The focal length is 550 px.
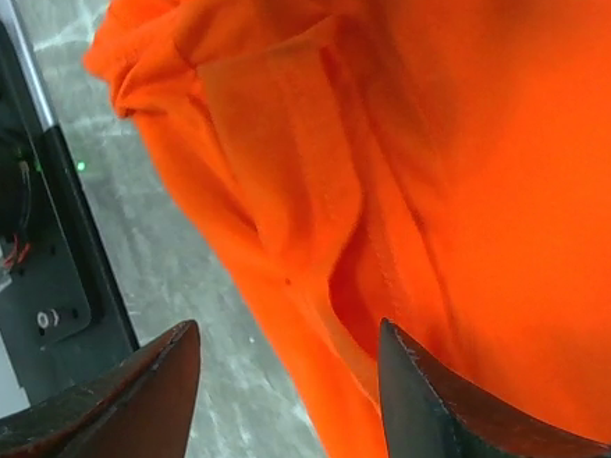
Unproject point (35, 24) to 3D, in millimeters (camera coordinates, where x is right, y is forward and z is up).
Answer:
(-158, 326, 119)

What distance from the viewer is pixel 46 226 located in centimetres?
32.4

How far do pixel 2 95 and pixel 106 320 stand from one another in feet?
0.498

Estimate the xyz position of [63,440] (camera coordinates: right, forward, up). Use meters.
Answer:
(-0.031, 0.069, -0.027)

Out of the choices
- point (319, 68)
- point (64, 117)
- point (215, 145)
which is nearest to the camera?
point (319, 68)

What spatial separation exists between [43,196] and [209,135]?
0.466 feet

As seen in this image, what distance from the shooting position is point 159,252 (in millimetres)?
289

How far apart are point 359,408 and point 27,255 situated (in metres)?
0.235

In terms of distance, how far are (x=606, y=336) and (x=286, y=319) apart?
0.121 meters

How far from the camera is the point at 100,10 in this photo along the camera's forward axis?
0.294 m

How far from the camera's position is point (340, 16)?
20.2 centimetres

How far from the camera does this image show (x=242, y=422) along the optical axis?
0.269m

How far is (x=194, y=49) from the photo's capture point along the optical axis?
0.236 meters

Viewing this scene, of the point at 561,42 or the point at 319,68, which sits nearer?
the point at 561,42

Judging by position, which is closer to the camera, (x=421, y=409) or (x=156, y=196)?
(x=421, y=409)

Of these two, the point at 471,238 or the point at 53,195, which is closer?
the point at 471,238

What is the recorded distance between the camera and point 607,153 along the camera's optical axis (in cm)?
16.1

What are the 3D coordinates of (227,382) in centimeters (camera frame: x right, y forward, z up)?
(-3.9, 27.2, -7.7)

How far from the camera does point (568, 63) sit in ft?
0.542

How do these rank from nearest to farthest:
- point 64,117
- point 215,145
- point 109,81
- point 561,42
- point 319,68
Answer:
point 561,42 < point 319,68 < point 215,145 < point 109,81 < point 64,117

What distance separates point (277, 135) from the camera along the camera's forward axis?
19.7 cm

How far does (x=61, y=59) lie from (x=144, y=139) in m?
0.096

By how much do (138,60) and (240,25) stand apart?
5.4 cm
